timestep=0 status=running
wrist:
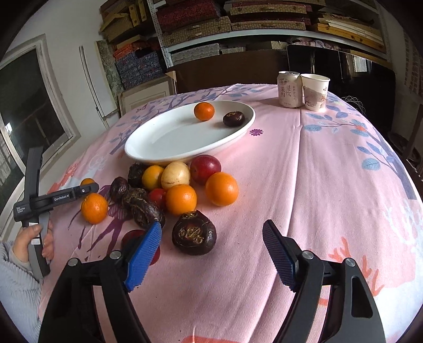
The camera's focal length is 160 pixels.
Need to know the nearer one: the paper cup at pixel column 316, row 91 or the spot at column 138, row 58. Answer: The paper cup at pixel column 316, row 91
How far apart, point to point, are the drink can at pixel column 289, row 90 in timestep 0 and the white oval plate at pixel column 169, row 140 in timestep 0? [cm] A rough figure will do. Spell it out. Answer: Thirty centimetres
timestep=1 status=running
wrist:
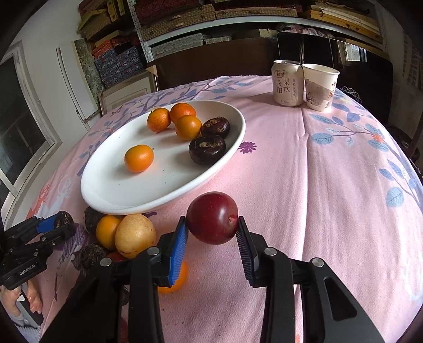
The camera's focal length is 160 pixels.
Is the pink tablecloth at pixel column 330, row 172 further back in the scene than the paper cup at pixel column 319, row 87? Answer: No
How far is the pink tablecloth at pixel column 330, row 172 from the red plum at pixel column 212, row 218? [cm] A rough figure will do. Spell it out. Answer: Fifteen centimetres
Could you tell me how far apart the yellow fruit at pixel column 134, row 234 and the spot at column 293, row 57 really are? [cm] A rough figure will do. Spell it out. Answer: One hundred nine centimetres
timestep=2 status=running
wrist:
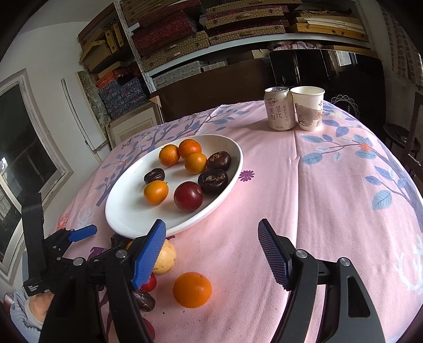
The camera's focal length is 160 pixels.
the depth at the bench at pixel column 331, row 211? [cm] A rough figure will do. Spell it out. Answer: Fifteen centimetres
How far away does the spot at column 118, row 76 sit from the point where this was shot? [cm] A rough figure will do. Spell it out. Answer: One hundred thirteen centimetres
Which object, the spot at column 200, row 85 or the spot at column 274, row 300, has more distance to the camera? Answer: The spot at column 200, row 85
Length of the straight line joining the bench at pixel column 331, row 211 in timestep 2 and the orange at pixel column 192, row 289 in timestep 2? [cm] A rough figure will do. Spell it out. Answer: Seventeen centimetres
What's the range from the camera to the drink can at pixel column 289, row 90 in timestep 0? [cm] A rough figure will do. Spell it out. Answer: Thirty-one centimetres
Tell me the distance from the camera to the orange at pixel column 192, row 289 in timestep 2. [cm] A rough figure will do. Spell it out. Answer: Twelve centimetres
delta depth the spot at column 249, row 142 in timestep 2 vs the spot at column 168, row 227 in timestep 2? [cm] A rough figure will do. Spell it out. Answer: Twelve centimetres
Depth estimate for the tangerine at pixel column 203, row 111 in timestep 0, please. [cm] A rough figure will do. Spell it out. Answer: Thirty-three centimetres
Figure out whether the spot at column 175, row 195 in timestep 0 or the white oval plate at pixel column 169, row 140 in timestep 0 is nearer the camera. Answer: The spot at column 175, row 195 in timestep 0
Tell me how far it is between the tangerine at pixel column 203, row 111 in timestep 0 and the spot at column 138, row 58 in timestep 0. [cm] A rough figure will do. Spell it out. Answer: One hundred forty-two centimetres
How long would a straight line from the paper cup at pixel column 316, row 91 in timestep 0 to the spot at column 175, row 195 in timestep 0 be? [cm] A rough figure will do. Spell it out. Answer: Thirty-six centimetres
